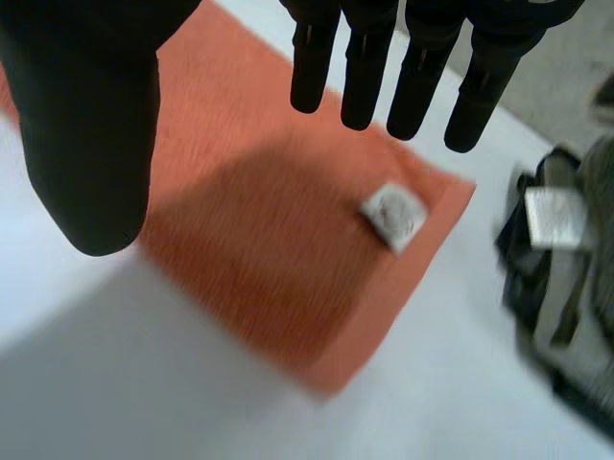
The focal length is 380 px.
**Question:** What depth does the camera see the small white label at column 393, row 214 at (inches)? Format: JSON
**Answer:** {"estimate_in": 9.6}

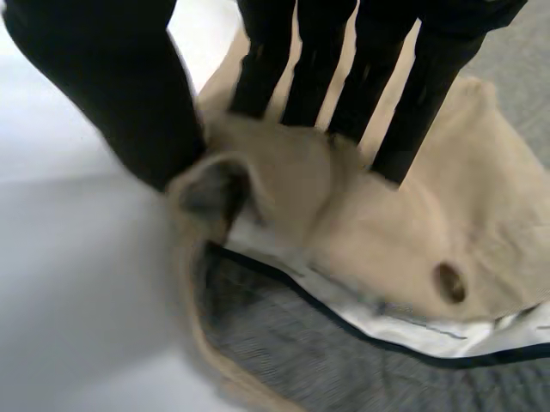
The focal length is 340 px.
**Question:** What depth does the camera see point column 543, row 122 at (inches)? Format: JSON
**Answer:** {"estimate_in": 23.5}

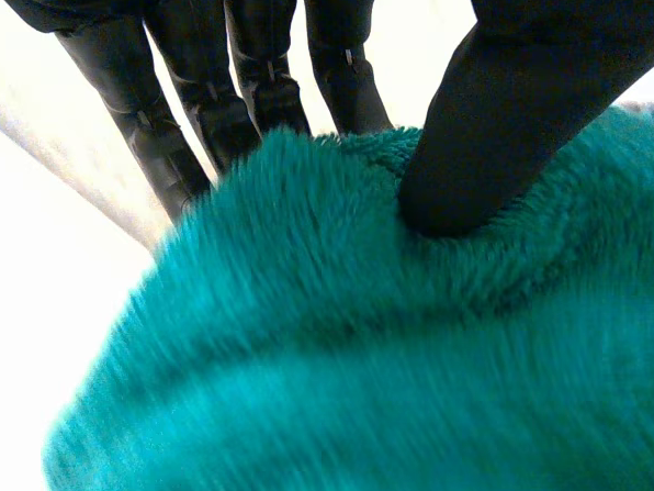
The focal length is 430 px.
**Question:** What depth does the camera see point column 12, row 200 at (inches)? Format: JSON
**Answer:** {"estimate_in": 16.9}

